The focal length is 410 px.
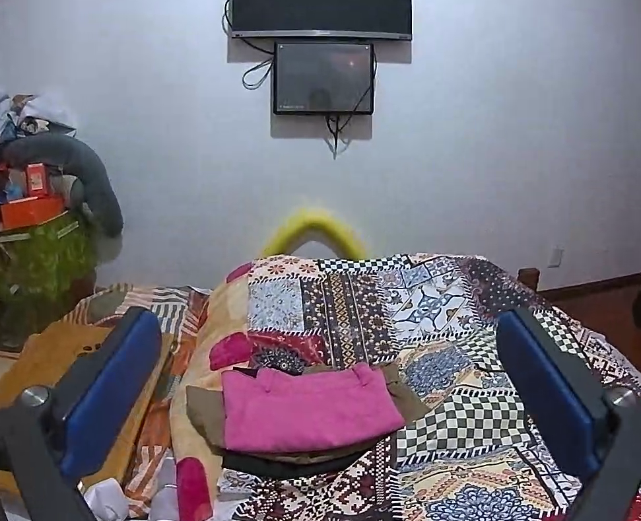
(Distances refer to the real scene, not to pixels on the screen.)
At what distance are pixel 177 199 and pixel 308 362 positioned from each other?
1.122 metres

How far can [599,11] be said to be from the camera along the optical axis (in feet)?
4.765

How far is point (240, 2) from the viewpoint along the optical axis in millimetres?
1317

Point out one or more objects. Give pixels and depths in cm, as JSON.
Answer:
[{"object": "patchwork-quilted bed", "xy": [464, 516], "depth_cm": 34.1}]

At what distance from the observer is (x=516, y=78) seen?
156.2cm

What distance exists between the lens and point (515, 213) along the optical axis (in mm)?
1791

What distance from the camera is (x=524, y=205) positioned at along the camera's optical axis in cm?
178.1

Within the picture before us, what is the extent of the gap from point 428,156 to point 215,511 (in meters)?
1.562

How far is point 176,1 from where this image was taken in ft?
4.434

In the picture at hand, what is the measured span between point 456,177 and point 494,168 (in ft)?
0.647

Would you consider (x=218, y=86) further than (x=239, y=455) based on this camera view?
Yes

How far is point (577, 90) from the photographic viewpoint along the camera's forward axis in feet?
5.249

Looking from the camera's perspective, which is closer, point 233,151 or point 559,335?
point 559,335

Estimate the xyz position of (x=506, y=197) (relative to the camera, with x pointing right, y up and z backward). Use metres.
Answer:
(0.874, 0.273, -1.757)

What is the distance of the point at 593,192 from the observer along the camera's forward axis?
179.8 centimetres

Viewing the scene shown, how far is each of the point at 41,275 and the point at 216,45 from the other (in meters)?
1.133

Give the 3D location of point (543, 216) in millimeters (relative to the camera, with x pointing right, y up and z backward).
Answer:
(1117, 188, -1812)

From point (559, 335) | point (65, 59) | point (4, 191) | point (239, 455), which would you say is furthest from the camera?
point (65, 59)
